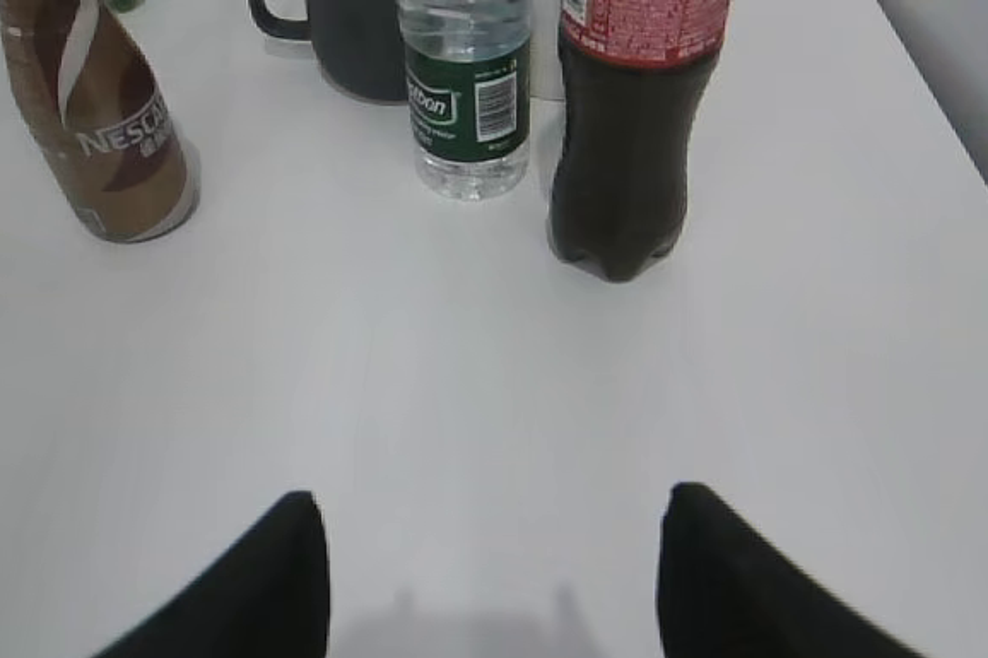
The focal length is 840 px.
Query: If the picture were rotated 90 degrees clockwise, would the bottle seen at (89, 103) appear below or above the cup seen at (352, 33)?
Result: above
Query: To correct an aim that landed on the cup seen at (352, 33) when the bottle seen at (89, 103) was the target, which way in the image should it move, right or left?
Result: left
